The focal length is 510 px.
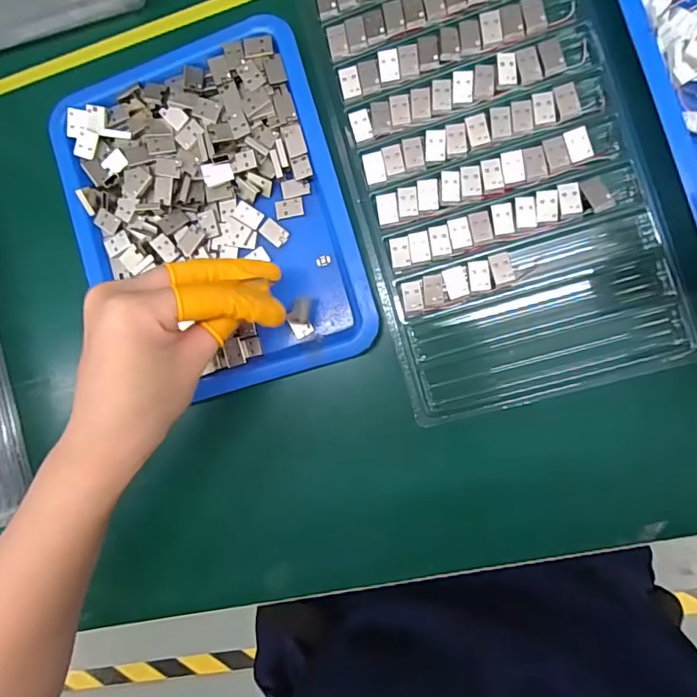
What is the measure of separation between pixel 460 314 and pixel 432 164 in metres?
0.094

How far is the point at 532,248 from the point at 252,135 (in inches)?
7.34

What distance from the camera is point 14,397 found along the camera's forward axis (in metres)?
0.356

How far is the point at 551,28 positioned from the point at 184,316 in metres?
0.270

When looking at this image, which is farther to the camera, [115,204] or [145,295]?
[115,204]

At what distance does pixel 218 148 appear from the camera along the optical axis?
12.28 inches

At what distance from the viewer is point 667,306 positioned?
0.298 metres

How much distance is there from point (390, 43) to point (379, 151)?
0.220 ft

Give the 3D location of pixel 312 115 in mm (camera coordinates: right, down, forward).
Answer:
(-22, -141, 299)

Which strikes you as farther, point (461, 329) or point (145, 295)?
point (461, 329)

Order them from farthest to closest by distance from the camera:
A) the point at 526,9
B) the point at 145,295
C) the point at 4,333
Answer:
the point at 4,333
the point at 526,9
the point at 145,295

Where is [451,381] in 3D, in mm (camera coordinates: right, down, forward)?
(63, 19, 317)

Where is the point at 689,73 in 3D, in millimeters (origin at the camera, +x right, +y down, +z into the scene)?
(188, -153, 286)

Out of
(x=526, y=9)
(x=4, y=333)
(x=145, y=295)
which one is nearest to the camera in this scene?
(x=145, y=295)

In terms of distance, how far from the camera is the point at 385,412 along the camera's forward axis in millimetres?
393

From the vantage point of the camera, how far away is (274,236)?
1.054ft

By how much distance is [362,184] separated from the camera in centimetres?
31.5

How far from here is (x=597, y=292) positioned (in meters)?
0.307

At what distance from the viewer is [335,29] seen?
12.26 inches

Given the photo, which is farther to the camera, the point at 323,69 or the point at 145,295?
the point at 323,69

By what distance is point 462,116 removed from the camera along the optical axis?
305 millimetres

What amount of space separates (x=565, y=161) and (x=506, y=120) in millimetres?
42

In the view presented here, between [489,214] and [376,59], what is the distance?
11.9 centimetres
